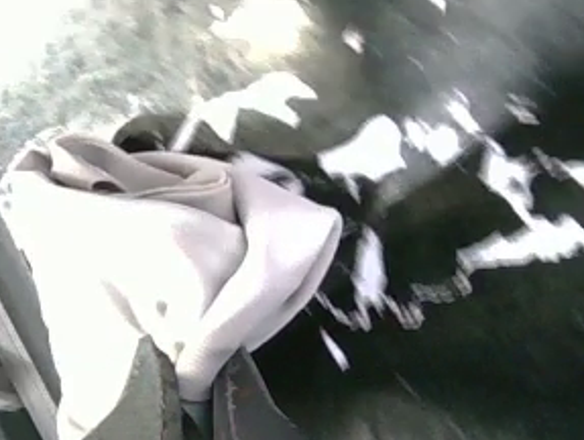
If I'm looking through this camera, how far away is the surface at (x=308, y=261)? The surface at (x=308, y=261) sits about 12.3cm away.
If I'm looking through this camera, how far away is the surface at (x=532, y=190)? The surface at (x=532, y=190) sits about 11.8cm away.
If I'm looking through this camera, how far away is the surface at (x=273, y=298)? The surface at (x=273, y=298) sits about 12.1cm away.
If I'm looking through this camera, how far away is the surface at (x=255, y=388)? The surface at (x=255, y=388) sits about 11.5cm away.
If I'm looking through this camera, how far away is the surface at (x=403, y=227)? The surface at (x=403, y=227) sits about 12.9cm away.
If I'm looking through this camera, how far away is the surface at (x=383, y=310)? The surface at (x=383, y=310) sits about 13.4cm away.
